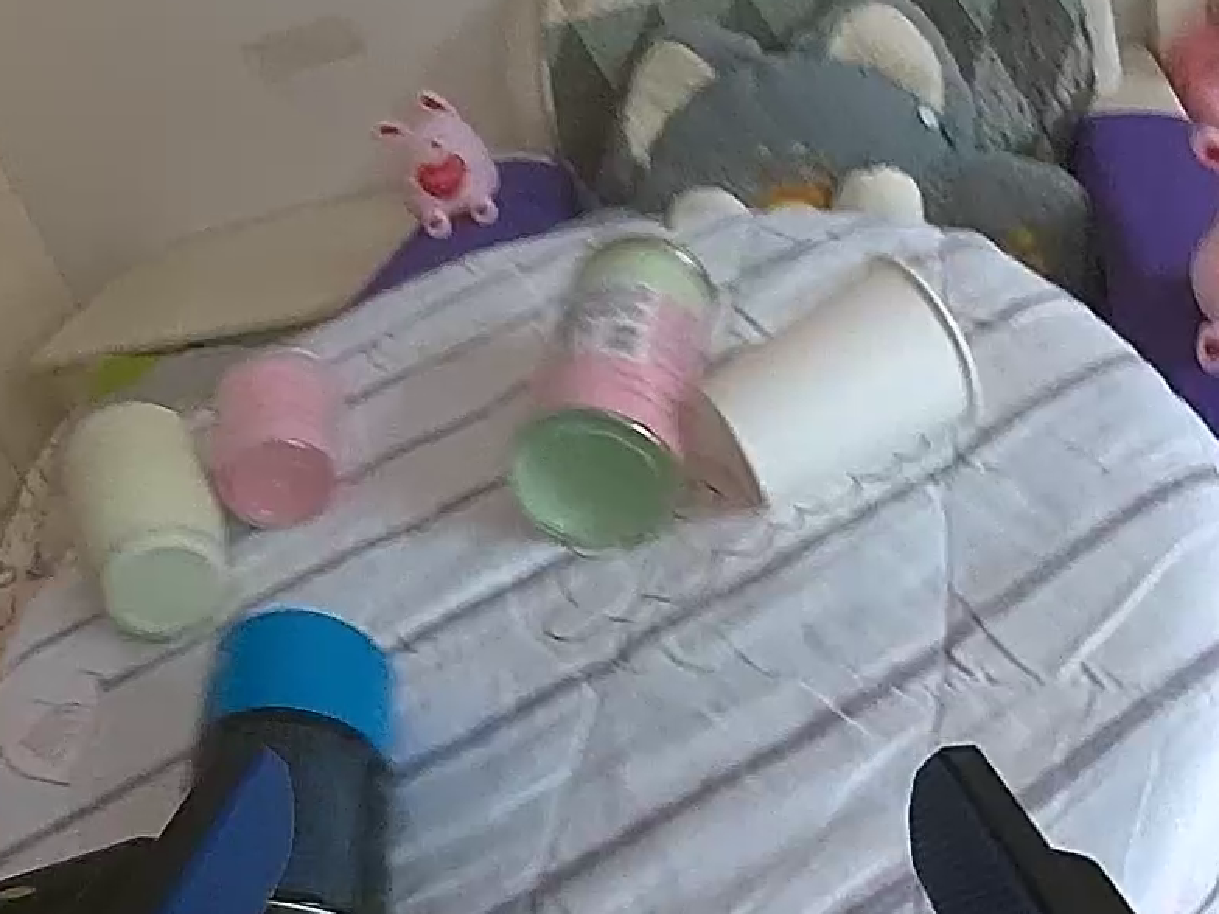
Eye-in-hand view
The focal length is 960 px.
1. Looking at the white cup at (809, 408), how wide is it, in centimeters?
My estimate is 5.9 centimeters.
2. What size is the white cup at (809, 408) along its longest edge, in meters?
It's 0.104 meters long.
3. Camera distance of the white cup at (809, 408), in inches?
13.0 inches or so.
